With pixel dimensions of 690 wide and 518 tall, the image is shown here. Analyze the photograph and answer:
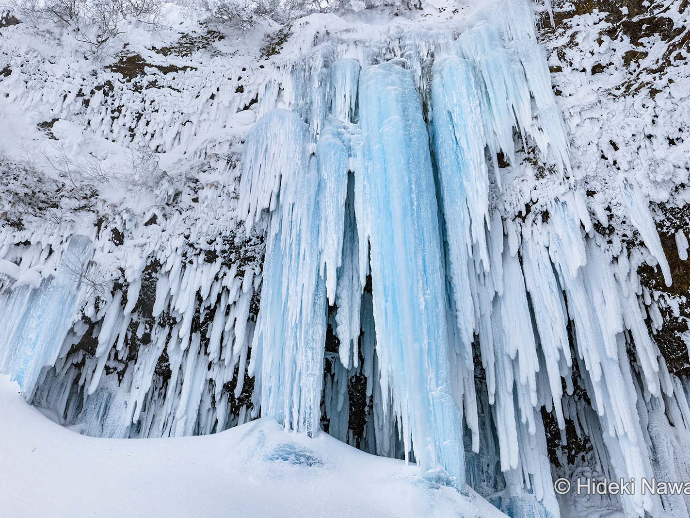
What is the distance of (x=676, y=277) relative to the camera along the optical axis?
19.8 ft

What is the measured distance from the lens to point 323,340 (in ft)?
20.7

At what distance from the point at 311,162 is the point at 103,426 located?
5.59 meters

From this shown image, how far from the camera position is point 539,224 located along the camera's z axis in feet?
21.0

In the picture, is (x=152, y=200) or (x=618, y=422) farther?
(x=152, y=200)

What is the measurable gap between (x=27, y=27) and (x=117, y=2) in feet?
6.16

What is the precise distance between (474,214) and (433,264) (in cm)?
104

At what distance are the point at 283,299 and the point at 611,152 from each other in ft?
16.9

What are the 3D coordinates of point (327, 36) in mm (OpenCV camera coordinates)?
(-346, -4436, 8709)

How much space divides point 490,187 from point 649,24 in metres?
3.35

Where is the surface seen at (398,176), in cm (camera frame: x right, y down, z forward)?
(77, -118, 622)

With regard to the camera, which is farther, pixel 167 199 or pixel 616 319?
pixel 167 199

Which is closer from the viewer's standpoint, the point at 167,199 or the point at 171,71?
the point at 167,199

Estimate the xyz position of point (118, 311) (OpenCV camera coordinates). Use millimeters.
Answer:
(-3819, 892, 7411)

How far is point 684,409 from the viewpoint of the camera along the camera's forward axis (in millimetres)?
6255

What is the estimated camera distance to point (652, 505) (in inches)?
219

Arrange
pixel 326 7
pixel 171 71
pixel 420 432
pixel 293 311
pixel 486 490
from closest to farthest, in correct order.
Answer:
pixel 420 432 < pixel 293 311 < pixel 486 490 < pixel 171 71 < pixel 326 7

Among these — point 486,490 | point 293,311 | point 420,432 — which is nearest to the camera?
point 420,432

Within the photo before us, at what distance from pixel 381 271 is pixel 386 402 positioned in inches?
68.6

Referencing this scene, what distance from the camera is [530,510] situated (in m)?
6.32

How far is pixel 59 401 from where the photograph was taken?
7.41m

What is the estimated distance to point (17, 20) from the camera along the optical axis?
30.1ft

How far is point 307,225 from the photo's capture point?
6.66 metres
